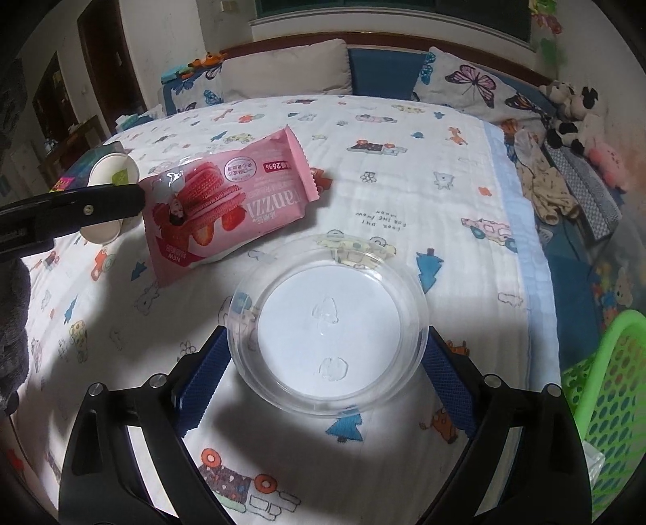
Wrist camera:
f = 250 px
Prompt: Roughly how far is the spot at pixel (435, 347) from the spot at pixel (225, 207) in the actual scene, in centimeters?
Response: ~13.6 centimeters

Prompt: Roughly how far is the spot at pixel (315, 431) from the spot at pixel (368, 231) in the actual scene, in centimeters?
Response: ~12.2 centimeters

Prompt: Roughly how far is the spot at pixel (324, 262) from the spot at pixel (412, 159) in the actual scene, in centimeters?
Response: ~14.4 centimeters

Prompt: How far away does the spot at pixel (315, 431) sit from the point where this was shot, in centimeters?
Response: ~9.2 centimeters

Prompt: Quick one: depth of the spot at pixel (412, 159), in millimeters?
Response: ~214 millimeters

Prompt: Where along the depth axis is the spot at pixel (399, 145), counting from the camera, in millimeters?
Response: ~233 millimeters

